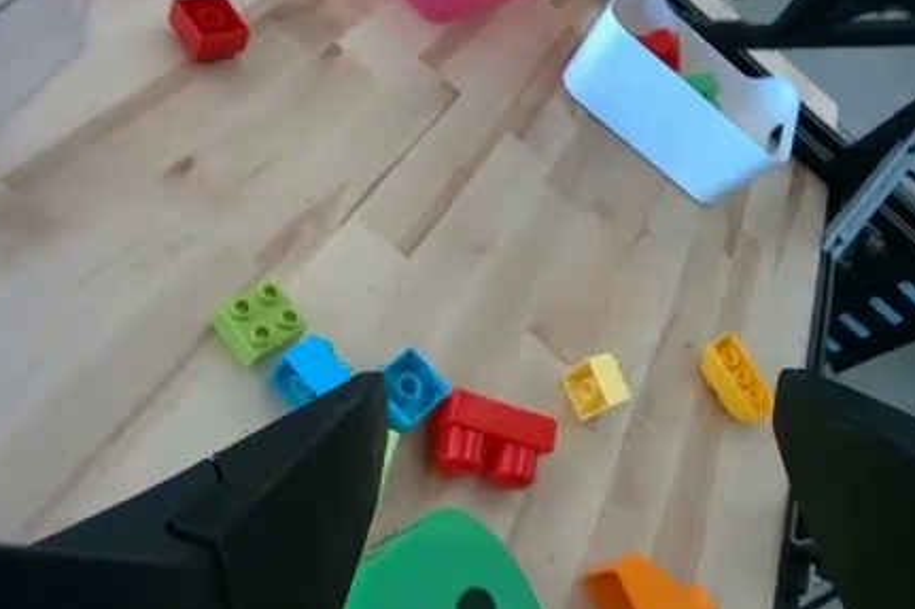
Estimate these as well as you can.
Along the tool axis, the green dotted die at [446, 590] sits beyond the tool tip by 4 inches.
Depth aside, aligning with the green dotted die at [446, 590] needs a move of 2 inches left and 6 inches down.
